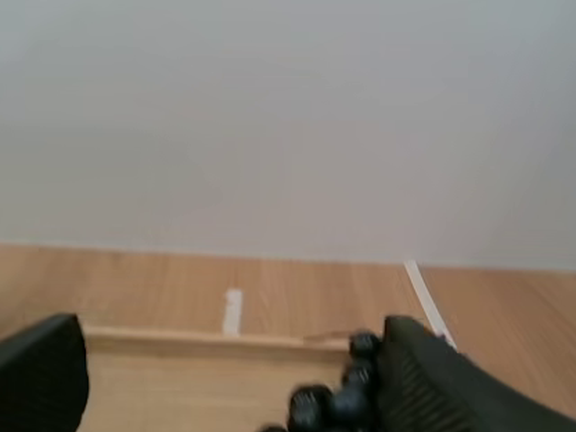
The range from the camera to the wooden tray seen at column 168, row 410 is 318 millimetres.
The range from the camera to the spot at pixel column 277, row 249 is 504 millimetres.
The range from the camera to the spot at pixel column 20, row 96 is 443 millimetres.
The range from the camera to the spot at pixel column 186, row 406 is 322 millimetres.
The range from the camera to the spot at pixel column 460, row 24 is 428 millimetres.
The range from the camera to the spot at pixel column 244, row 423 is 312 millimetres.
